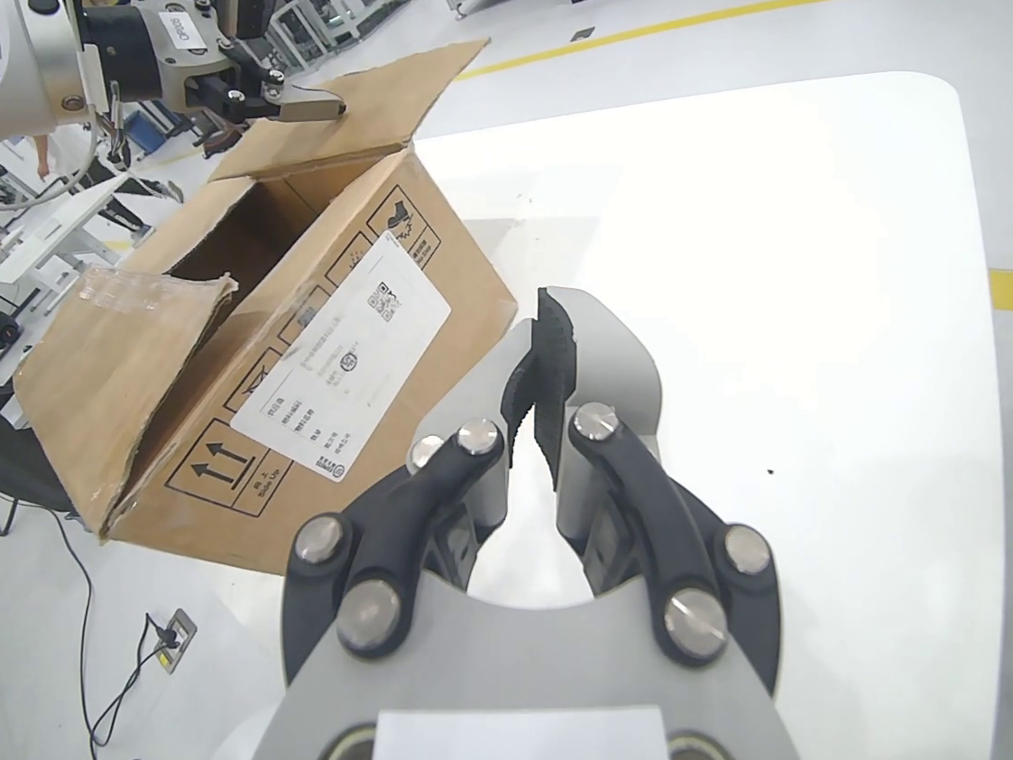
(1) Longest side of the white label @ x=324, y=399 — how long (mm)?
Solution: 130 mm
(2) Let me know the depth of the box @ x=135, y=389. Measure in mm.
Solution: 191 mm
(3) At what distance from the camera does the white label @ x=324, y=399 appear (mm)?
Solution: 236 mm
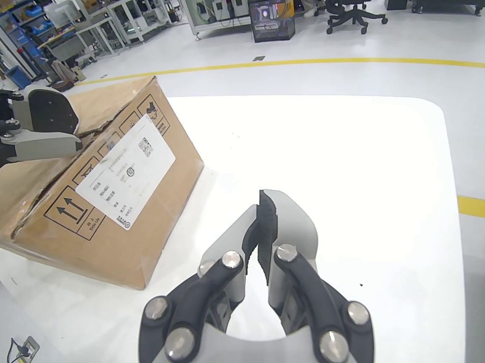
(4) Let me know the depth of the cardboard box @ x=44, y=222. Measure in mm.
Solution: 164 mm
(5) At what distance from the camera does the white label @ x=122, y=183 appear (mm)?
Solution: 233 mm
